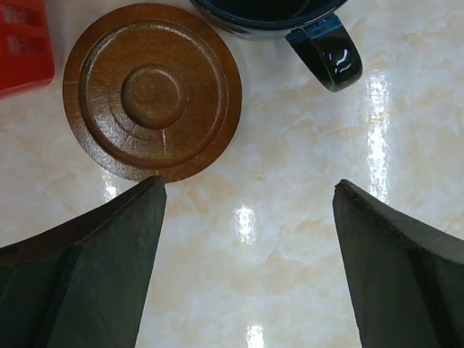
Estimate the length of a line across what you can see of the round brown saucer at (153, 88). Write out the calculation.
Physical size ≈ 10.8 cm
Opposite edges: (63, 93), (241, 93)
Size in the image = 241 - 63 = 178 px
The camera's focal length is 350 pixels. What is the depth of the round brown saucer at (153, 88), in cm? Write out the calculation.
Depth = focal length × physical size / size in the image = 350 × 10.8 / 178 = 21.2 cm
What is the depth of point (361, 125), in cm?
23.1
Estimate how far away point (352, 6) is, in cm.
21.6
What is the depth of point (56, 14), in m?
0.213
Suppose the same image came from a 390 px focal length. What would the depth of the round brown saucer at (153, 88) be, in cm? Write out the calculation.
Depth = focal length × physical size / size in the image = 390 × 10.8 / 178 = 23.7 cm
